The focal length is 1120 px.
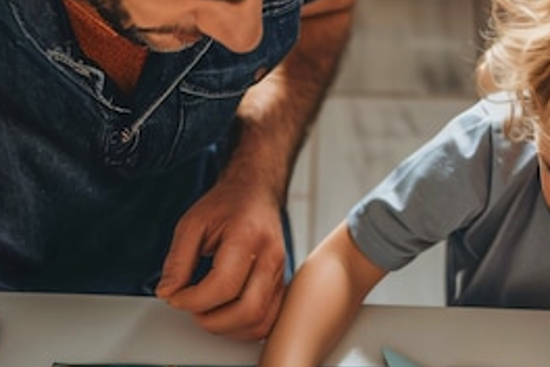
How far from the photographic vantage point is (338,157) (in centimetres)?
196

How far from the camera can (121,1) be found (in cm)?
84

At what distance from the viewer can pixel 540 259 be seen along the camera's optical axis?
1.07 meters

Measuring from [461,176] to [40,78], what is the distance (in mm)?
379

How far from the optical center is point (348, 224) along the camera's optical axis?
1.04 meters

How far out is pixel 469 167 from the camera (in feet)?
3.34

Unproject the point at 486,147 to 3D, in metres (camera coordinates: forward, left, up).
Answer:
(1.01, -0.19, 0.03)

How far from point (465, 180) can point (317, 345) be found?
21cm

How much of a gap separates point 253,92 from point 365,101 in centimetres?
82

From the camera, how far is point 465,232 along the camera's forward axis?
1116 millimetres

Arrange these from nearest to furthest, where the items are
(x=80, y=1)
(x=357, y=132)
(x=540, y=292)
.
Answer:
(x=80, y=1) < (x=540, y=292) < (x=357, y=132)

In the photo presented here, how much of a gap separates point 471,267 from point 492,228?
9cm

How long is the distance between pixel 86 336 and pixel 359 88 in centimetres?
116

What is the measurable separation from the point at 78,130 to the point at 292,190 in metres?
0.95

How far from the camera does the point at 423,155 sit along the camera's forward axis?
103cm

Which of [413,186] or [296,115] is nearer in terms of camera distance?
[413,186]

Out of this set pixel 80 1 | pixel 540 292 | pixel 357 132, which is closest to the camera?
pixel 80 1

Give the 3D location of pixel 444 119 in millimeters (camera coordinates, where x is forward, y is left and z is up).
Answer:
(1989, -304, 114)

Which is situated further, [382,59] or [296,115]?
[382,59]

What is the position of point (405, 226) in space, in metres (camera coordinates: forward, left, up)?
(1.02, -0.12, -0.04)

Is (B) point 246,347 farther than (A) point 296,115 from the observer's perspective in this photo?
No

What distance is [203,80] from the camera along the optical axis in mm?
1031

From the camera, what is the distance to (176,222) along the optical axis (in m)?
1.20
